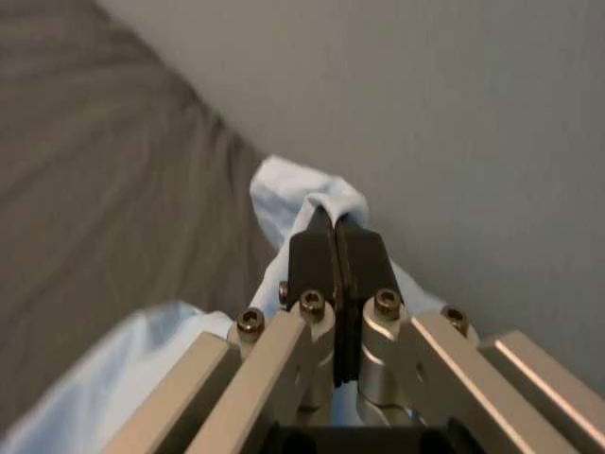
### Let me check the distance from point 411,25 to point 135,246. Answer in meters.
About 0.315 metres, straight-line.

### How far from the camera would you say point 135,246 is (meters)?
Looks like 0.330 metres.

### I'd like the distance from the camera to point 259,19. Answer in meters.
The depth is 0.351 metres.

### i need the depth for point 44,296
Answer in meters.
About 0.292 metres.

### How far back from the lens is point 236,266 (meters)?
It's 0.336 metres away.

### Figure out whether point 411,25 or point 429,241 is nearer the camera.
The closer one is point 411,25.

### What depth does the camera see point 406,237 at (meters)?
Roughly 0.333 metres from the viewpoint.

